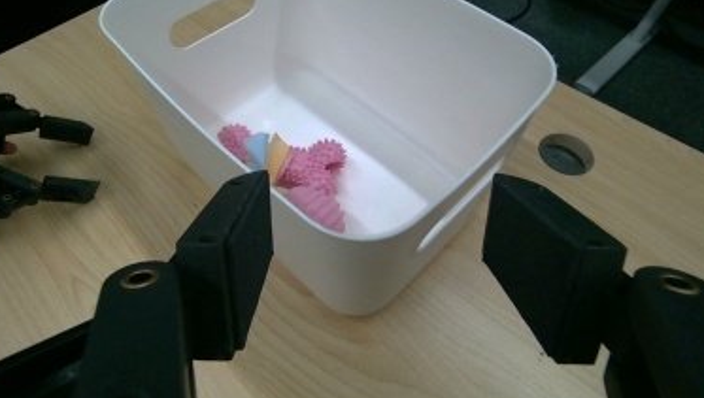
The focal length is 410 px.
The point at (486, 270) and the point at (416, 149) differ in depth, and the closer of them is the point at (486, 270).
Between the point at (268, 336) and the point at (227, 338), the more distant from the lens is the point at (268, 336).
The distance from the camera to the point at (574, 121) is 40.5 cm.
